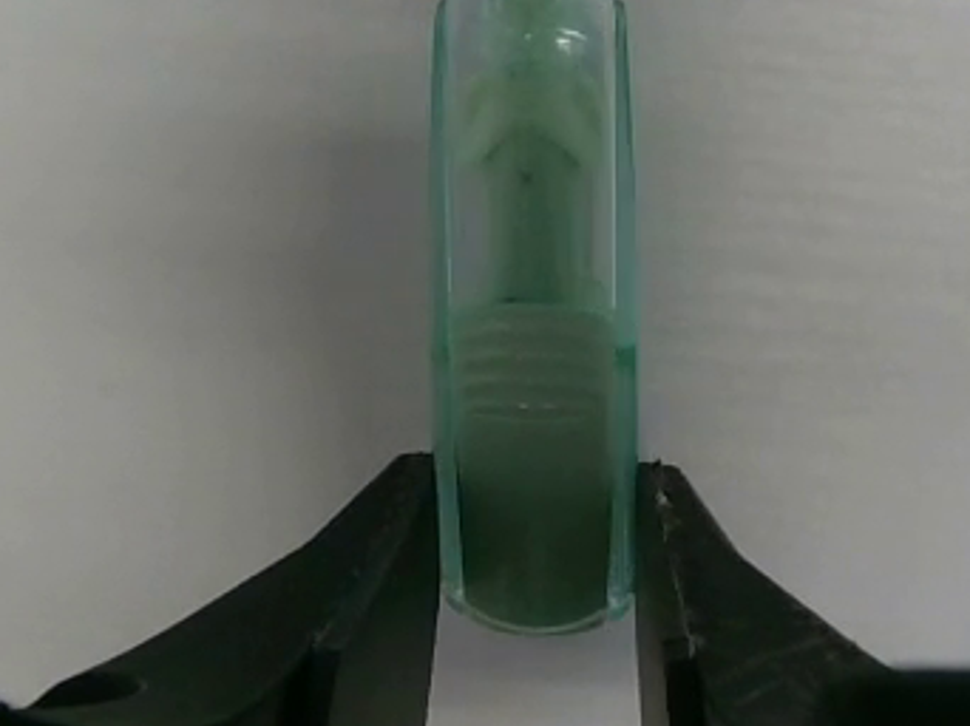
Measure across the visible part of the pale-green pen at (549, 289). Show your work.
True size ≈ 2.5 cm
Opposite edges: (431, 291), (632, 289)
Apparent size = √((632 − 431)² + (291 − 289)²) = 201 px
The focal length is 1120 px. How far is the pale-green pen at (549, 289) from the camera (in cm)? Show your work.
Depth = focal length × true size / apparent size = 1120 × 2.5 / 201 = 13.9 cm
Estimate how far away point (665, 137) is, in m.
0.136
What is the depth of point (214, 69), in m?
0.133
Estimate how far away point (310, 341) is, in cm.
15.1
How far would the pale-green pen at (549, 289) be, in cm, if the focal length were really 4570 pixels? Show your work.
Depth = focal length × true size / apparent size = 4570 × 2.5 / 201 = 56.8 cm
